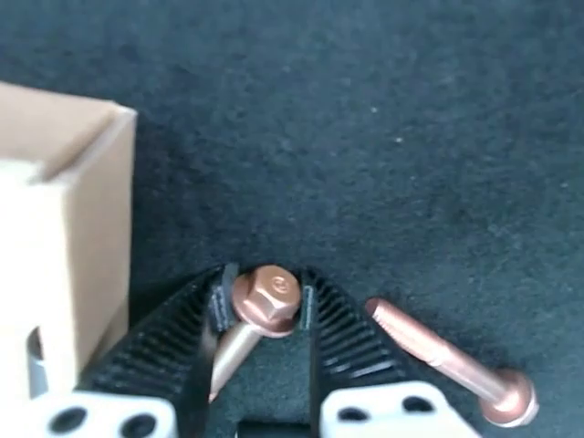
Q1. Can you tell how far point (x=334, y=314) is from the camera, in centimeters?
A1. 10.2 centimeters

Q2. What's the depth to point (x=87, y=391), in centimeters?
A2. 7.5 centimeters

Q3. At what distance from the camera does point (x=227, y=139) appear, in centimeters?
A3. 11.5 centimeters

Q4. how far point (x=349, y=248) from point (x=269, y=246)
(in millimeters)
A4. 25 millimeters

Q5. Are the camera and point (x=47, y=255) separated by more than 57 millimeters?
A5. Yes

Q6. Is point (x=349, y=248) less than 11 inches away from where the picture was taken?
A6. Yes

